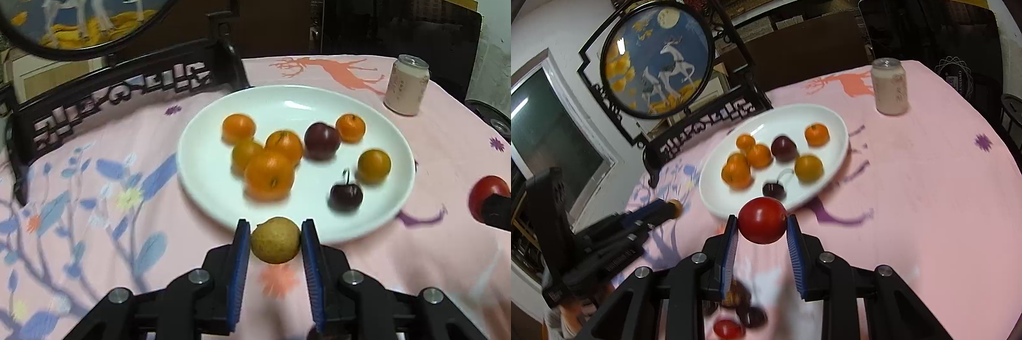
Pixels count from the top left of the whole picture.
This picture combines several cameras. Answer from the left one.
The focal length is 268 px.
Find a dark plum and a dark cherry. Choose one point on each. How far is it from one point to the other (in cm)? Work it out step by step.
Dark plum: at (321, 140), depth ≈ 28.4 cm
Dark cherry: at (345, 197), depth ≈ 23.5 cm
Gap in the image plane ≈ 5.6 cm
Depth gap = 28.4 - 23.5 = 4.9 cm
Distance = sqrt(gap in the image plane^2 + depth gap^2) = sqrt(5.6^2 + 4.9^2) = 7.4 cm
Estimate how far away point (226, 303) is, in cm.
7.1
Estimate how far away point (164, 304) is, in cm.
6.5
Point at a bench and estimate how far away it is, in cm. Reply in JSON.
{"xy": [470, 126], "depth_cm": 38.6}
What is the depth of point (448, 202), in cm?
26.3
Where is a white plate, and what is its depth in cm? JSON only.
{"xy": [274, 100], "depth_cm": 37.5}
